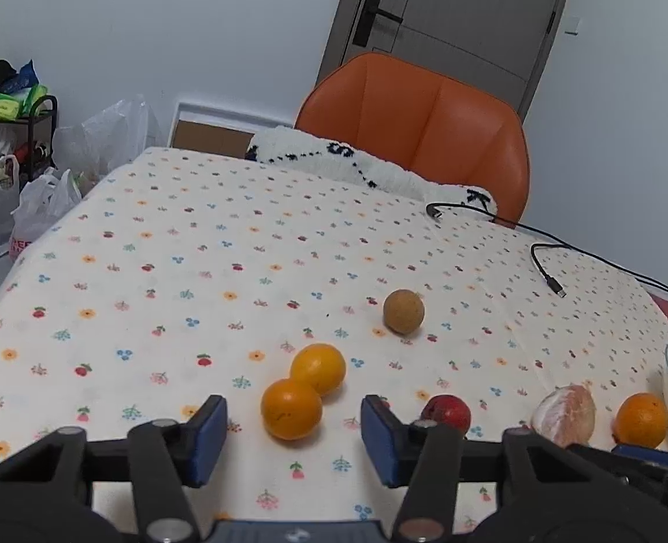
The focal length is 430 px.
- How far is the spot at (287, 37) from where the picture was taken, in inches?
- 55.8 inches
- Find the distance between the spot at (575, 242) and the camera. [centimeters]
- 130.1 centimeters
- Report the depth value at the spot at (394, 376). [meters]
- 0.224 meters
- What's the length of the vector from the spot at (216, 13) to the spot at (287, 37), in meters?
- 0.280 meters
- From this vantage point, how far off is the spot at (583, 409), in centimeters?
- 22.1 centimeters
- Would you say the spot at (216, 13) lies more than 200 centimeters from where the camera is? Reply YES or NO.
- NO
